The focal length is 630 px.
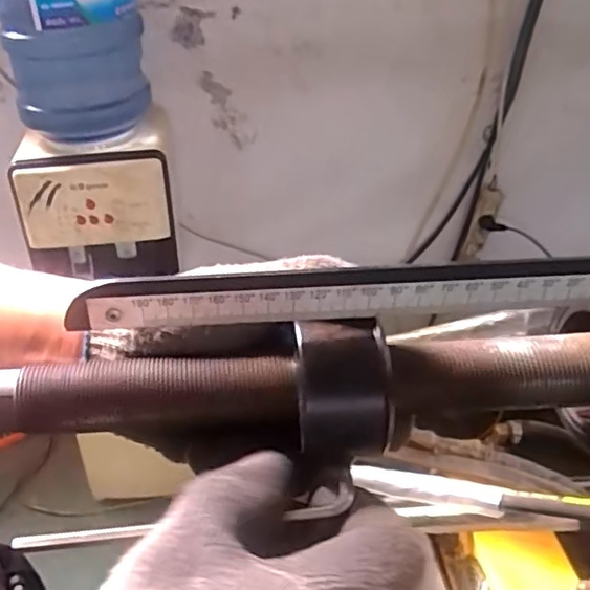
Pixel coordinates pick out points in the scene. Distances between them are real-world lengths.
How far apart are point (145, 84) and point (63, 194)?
0.28m

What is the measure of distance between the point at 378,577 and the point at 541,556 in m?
0.93

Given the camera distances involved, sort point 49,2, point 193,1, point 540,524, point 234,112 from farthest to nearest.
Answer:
point 234,112
point 193,1
point 49,2
point 540,524

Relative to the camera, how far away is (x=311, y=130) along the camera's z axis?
1466mm

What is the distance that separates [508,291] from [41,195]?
42.59 inches

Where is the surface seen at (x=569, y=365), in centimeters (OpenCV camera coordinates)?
(11.5, 3.0, 28.7)

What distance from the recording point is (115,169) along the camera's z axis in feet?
3.80

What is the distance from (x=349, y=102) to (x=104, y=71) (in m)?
0.55

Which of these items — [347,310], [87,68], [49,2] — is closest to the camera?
[347,310]

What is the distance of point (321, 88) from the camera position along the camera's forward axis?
1.44 m

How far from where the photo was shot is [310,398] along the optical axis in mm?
264

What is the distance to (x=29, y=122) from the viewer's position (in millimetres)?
1125

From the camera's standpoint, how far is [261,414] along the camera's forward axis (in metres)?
0.27

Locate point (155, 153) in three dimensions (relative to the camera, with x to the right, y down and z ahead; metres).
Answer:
(-0.265, -0.267, 1.181)

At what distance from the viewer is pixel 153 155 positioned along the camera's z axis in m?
1.18

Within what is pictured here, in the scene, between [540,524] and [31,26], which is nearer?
[540,524]

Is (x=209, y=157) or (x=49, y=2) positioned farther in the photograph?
(x=209, y=157)

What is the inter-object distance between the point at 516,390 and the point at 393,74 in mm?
1258

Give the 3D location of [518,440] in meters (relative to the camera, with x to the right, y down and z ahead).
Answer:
(0.384, 0.256, 1.165)

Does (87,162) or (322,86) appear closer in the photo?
(87,162)

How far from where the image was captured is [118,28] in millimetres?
1121

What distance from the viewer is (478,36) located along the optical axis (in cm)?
139.5

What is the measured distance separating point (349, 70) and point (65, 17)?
25.06 inches
